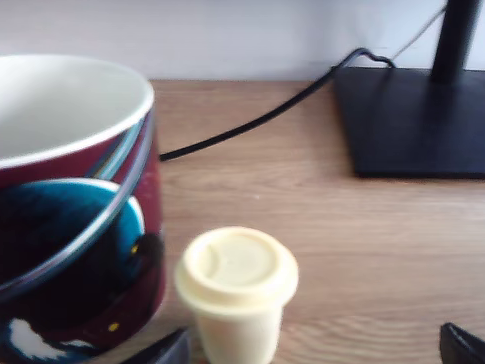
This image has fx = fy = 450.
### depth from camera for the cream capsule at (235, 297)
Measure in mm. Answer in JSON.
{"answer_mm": 126}

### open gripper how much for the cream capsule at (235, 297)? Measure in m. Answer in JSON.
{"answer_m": 0.03}

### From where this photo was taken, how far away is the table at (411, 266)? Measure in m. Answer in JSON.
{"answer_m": 0.20}

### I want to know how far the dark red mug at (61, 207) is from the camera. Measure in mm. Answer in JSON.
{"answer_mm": 116}

